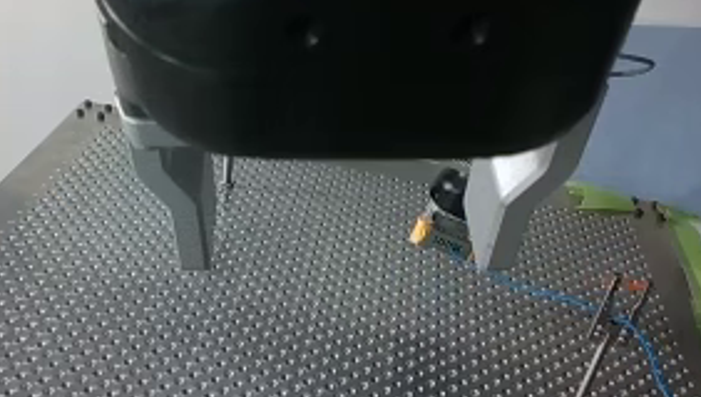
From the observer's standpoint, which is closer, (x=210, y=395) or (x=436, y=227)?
(x=210, y=395)

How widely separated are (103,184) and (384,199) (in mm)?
349

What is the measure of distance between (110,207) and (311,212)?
23.8 centimetres

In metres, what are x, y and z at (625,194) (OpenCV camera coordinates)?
(0.371, -0.005, 1.062)

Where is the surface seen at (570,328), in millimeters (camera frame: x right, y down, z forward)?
(226, 135, 802)

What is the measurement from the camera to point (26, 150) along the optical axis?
175.3cm

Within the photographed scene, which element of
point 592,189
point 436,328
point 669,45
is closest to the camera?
point 436,328

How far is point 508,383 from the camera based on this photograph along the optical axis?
2.346 ft

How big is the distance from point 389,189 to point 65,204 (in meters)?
0.404

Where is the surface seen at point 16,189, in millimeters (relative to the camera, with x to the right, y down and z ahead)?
(-389, -10, 855)

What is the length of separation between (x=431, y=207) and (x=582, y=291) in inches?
9.27

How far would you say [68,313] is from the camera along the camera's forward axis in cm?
69.5

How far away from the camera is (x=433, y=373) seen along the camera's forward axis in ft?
2.327

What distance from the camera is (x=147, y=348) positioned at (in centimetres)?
67.4

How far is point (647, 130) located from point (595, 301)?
1.497ft

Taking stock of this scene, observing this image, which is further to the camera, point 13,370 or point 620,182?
point 620,182

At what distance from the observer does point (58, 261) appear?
75.8 centimetres

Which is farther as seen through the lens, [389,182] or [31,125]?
[31,125]

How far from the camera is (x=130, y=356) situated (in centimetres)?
66.2

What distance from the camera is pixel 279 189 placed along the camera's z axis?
94.9 centimetres

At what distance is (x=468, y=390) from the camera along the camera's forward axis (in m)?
0.698

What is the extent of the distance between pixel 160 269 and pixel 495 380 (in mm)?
352

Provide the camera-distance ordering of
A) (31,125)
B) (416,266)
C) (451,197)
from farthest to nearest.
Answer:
(31,125), (416,266), (451,197)
